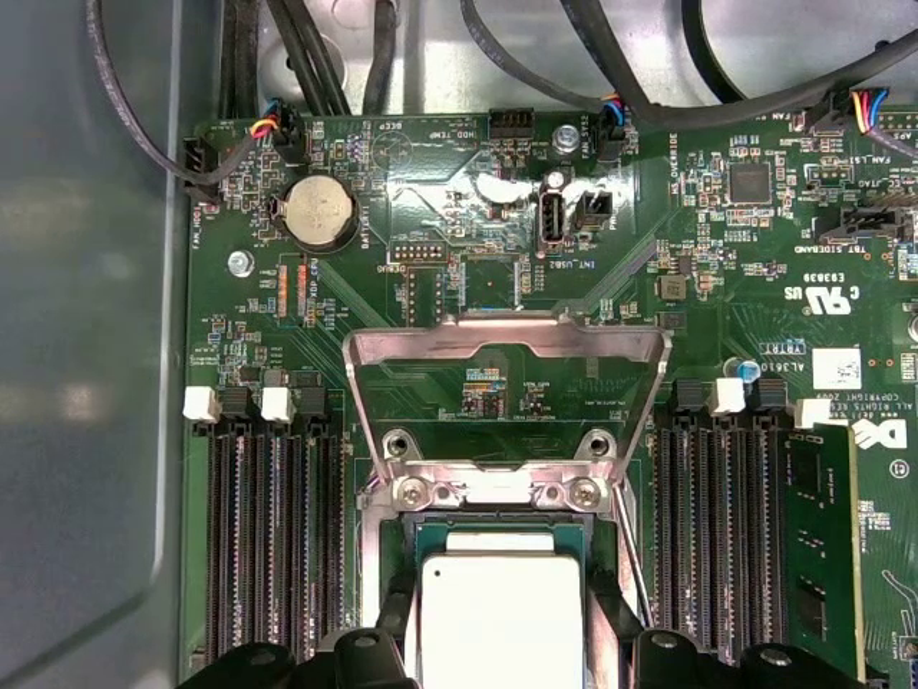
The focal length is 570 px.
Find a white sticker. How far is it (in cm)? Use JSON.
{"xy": [836, 366], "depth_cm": 15.7}
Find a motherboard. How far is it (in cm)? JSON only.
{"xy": [498, 290], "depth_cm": 16.2}
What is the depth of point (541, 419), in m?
0.16
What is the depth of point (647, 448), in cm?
15.7
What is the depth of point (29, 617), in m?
0.11
